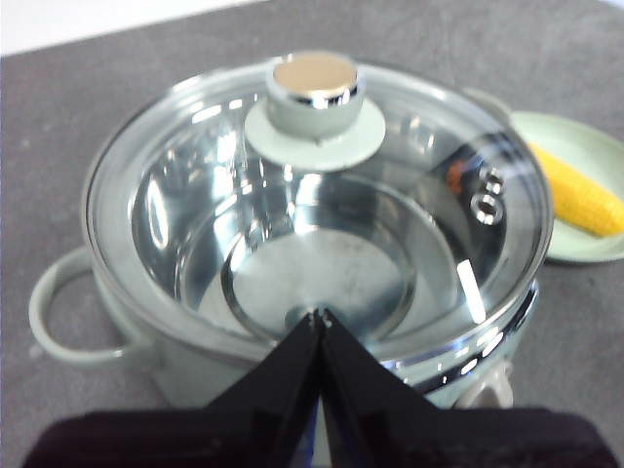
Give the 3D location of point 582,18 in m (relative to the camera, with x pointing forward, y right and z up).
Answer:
(0.688, 0.409, 0.337)

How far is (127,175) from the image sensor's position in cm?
25.5

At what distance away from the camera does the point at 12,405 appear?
296mm

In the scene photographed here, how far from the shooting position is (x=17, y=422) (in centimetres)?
28.8

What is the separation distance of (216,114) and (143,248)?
11.2cm

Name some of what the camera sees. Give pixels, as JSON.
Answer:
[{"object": "closed lid", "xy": [312, 214]}]

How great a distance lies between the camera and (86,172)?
45.1 cm

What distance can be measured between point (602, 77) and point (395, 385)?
25.18 inches

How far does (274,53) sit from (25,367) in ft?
1.568

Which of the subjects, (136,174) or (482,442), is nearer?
(482,442)

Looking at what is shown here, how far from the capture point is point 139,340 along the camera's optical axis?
195 millimetres

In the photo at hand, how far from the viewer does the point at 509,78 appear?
0.569 m

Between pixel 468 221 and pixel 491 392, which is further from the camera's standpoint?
pixel 468 221

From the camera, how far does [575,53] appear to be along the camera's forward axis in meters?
0.612

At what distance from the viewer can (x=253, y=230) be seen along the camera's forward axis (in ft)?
0.983

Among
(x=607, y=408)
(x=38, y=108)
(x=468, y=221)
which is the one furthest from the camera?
(x=38, y=108)

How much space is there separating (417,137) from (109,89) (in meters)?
0.440

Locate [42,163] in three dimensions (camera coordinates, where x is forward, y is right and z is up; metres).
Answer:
(0.460, -0.286, 0.074)
